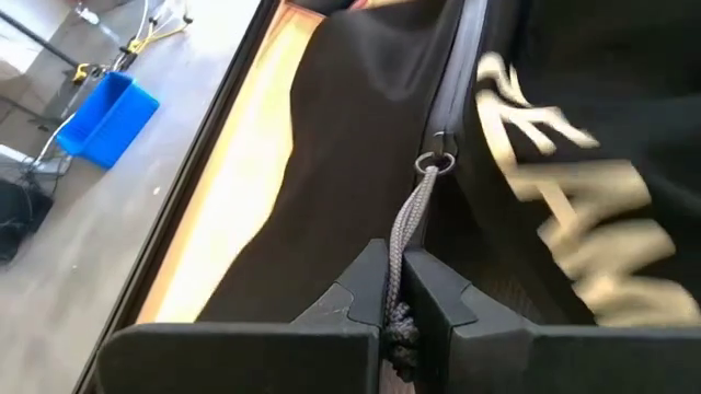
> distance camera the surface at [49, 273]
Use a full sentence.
The photo places the surface at [49, 273] at a depth of 1.84 m.
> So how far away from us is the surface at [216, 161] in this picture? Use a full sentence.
From the lens, the surface at [216, 161] is about 0.48 m away.
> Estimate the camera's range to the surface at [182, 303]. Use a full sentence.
The estimated depth of the surface at [182, 303] from the camera is 0.39 m.
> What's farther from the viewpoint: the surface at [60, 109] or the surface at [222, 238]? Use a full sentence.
Between the surface at [60, 109] and the surface at [222, 238], the greater distance from the camera belongs to the surface at [60, 109].
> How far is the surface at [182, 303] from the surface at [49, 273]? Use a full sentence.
As the crow flies, the surface at [182, 303] to the surface at [49, 273] is 2.04 m.
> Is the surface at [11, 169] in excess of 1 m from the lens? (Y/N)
Y
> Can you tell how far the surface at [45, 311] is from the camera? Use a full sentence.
In this image, the depth of the surface at [45, 311] is roughly 1.70 m.
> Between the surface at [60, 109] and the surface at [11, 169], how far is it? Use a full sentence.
The direct distance between the surface at [11, 169] and the surface at [60, 109] works out to 0.52 m.
